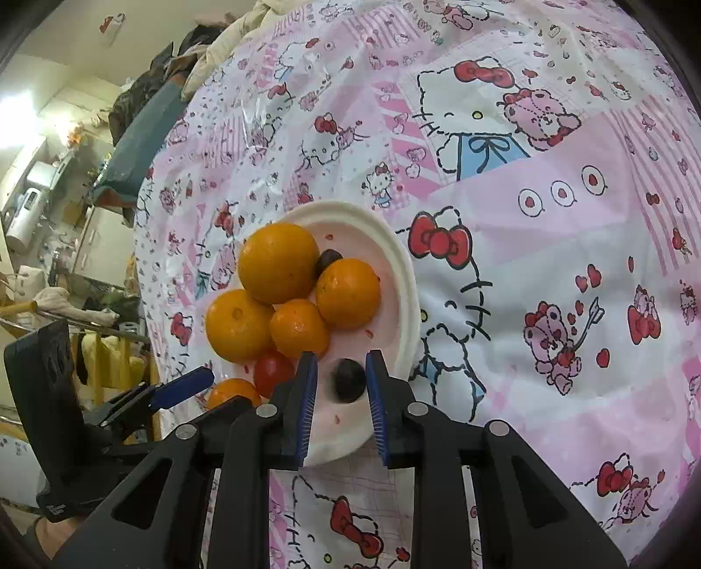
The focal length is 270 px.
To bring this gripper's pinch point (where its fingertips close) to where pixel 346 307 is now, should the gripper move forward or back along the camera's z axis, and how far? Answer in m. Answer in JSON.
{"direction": "forward", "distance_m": 0.034}

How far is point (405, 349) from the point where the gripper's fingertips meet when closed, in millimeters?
34

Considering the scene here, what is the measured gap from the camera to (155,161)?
1.262 feet

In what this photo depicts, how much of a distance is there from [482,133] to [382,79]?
0.15m

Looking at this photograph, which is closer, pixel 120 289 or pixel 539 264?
pixel 539 264

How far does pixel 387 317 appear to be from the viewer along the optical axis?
166 mm

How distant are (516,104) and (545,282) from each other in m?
0.13

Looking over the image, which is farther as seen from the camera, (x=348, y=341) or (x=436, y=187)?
(x=348, y=341)

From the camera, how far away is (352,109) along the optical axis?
224 mm

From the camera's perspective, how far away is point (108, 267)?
171.8 cm

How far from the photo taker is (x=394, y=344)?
0.15 meters

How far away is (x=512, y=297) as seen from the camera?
11.8 centimetres

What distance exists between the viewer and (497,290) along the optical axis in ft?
0.41

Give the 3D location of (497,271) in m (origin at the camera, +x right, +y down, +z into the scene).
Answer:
(0.082, -0.011, 0.124)

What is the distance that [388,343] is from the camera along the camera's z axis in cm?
16.2

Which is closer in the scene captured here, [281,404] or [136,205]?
[281,404]

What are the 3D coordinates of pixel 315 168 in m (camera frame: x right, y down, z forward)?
(-0.022, -0.114, 0.231)

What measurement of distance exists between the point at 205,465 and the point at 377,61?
13.80 inches

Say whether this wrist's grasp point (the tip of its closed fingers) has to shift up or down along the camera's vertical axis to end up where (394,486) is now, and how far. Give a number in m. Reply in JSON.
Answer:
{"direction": "down", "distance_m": 0.081}

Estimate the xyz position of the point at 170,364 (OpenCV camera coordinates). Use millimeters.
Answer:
(-221, 95, 293)

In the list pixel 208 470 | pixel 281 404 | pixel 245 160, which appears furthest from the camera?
pixel 245 160

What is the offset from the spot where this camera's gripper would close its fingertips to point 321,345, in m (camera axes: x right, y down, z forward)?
(-0.014, 0.000, 0.050)

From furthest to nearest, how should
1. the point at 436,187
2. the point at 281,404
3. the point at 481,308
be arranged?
1. the point at 436,187
2. the point at 481,308
3. the point at 281,404

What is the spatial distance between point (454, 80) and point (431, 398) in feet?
0.79

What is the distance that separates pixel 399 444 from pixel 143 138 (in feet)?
2.22

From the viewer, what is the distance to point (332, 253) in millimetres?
196

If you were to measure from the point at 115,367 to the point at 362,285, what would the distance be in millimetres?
1888
